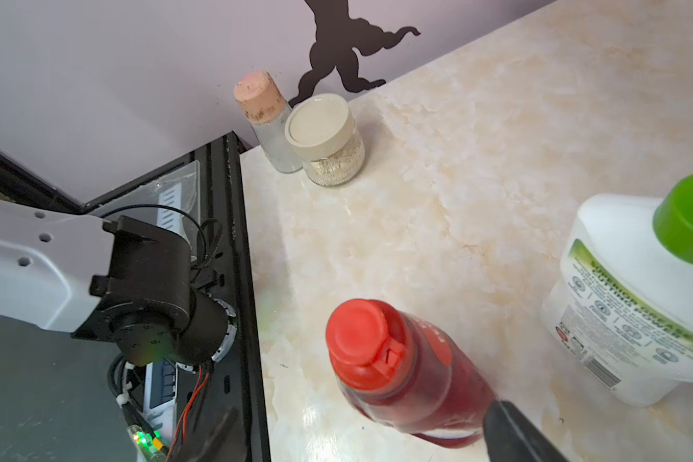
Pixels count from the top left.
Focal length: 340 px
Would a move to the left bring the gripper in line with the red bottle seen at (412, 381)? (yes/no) no
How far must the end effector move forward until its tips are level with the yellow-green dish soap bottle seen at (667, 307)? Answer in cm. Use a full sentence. Along the tool axis, the yellow-green dish soap bottle seen at (667, 307) sits beyond the tool tip by 5.8 centimetres.
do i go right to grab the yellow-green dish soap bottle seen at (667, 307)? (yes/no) yes
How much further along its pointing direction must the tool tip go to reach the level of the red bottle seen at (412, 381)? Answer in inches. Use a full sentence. The along-axis distance from the fingertips to the red bottle seen at (412, 381) works out to 1.0 inches.
